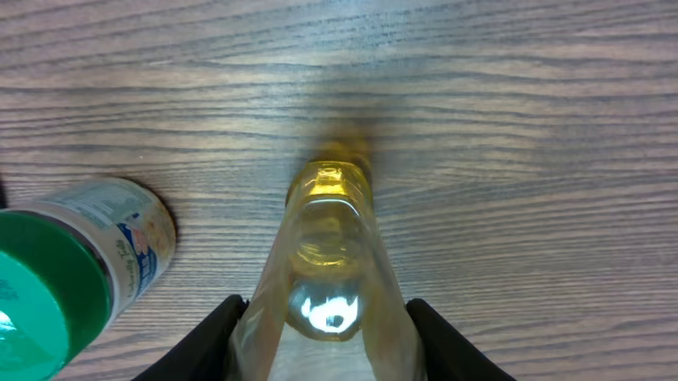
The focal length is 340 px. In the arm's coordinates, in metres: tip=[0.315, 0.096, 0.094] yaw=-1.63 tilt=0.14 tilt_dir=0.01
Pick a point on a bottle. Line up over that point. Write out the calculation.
Bottle: at (88, 238)
Spot straight below the gripper: (335, 315)
Offset right in the image ≈ -0.102 m
Offset up in the image ≈ 0.001 m
Image right, in the arm's axes = (cos(yaw), sin(yaw)) = (cos(-1.63), sin(-1.63)) = (-0.059, -0.998)
Image up, in the arm's axes = (-sin(yaw), cos(yaw)) = (0.998, -0.059)
Move = offset right × image right + offset up × image up = -0.102 × (-0.059, -0.998) + 0.001 × (0.998, -0.059) = (0.007, 0.102) m
Goal = tip + move = (0.315, 0.096) + (0.007, 0.102) = (0.322, 0.198) m
Distance to move = √(0.007² + 0.102²) = 0.102 m
Already lined up (within 0.02 m)? 0.102 ≥ 0.02, so no
